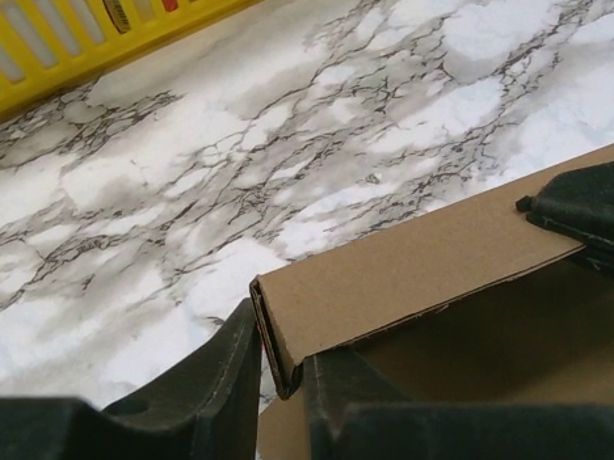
Input: Is it the surface at column 192, row 80 or the surface at column 600, row 258 that's farther from the camera? Answer in JSON.
Output: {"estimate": "surface at column 192, row 80"}
Input: How far is the surface at column 163, row 155 from me, looking through this camera, in cm? Answer in JSON.
Output: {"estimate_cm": 25.5}
Input: How far is it from the surface at column 163, row 155 over to the surface at column 600, row 258, in cm? Answer in JSON.
Output: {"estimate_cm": 20.4}
Input: Can you estimate how far the surface at column 17, row 203 is from the surface at column 385, row 346, in cm? Answer in JSON.
Output: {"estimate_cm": 19.0}
Input: Quick one: depth of the surface at column 17, row 203, in cm? Answer in JSON.
Output: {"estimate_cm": 25.0}
Input: How far off is the surface at column 501, row 171 from whoever took this picture, in cm? Answer in JSON.
Output: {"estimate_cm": 22.4}
